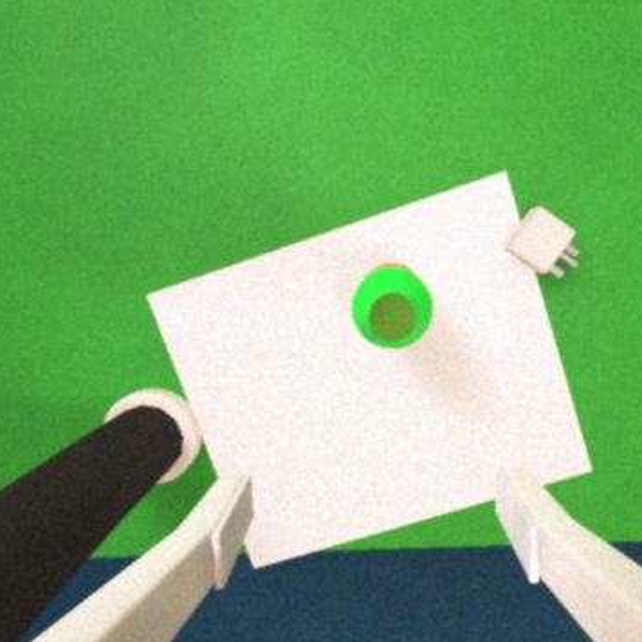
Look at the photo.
### I want to know how far the charger is from the camera. Give it in m. Roughly is fine.
About 0.48m from the camera.

### Compute the distance along the gripper's forward axis from the finger tips to the bottle. Give it in m. Roughly is fine.
It's 0.21m.

### left/right + up/down from the gripper's centerline to the bottle
Give it in m. Roughly is fine.
Roughly 0.01m right and 0.03m up.

### How far forward is the spot at pixel column 204, row 229, measured from the fingertips along where the gripper points in m? Roughly is fine.
0.39m from the fingertips.

### What's the approach distance from the fingertips to the spot at pixel column 354, row 146 in m? Roughly is fine.
0.38m along the approach axis.

